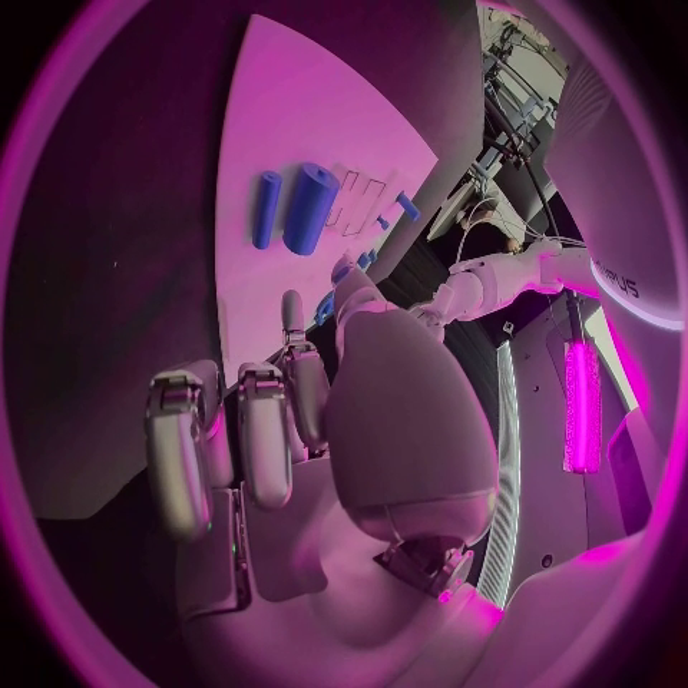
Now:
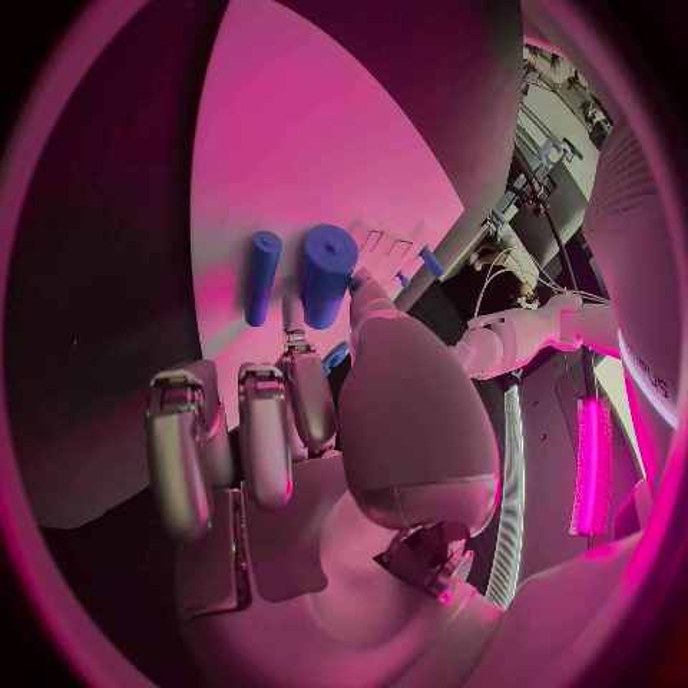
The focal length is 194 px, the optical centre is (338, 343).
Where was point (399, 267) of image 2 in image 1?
[378, 210]
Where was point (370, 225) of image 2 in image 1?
[347, 167]
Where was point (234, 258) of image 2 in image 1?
[247, 193]
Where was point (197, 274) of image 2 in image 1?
[219, 204]
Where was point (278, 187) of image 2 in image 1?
[279, 138]
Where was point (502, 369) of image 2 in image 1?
[484, 309]
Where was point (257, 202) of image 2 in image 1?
[265, 150]
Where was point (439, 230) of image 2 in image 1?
[414, 178]
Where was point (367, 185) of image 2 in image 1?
[344, 136]
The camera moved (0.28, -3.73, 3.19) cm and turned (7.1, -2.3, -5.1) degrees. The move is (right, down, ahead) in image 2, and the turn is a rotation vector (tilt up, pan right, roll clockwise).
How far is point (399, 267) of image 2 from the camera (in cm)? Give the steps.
In image 1: (378, 210)
Lens distortion: too large to triangulate
Depth by eye ≈ 23.8 cm
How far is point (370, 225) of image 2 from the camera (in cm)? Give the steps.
In image 1: (347, 167)
Lens distortion: too large to triangulate
Depth by eye ≈ 12.5 cm
